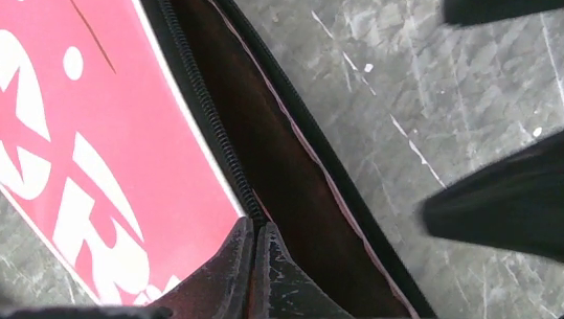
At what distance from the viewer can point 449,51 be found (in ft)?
1.156

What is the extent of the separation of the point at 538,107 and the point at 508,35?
0.061 metres

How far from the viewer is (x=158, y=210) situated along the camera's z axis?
0.193 m

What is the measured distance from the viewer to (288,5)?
1.149 ft

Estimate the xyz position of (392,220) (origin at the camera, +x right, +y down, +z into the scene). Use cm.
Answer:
(8.8, 4.8, 35.6)

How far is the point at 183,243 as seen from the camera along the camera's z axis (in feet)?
0.628

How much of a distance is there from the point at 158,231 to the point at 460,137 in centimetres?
25.5

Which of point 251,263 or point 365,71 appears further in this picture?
point 365,71

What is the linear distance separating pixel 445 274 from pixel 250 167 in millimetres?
235

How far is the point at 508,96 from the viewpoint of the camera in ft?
1.161

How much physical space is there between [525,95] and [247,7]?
227 mm

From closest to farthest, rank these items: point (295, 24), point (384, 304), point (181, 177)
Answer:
point (181, 177)
point (384, 304)
point (295, 24)

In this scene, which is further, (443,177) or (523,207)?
(443,177)

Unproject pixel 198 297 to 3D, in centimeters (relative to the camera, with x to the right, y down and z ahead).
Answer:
(-1.5, 2.6, 8.2)

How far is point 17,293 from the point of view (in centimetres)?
35.6

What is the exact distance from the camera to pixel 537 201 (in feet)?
0.304

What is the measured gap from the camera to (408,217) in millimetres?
356
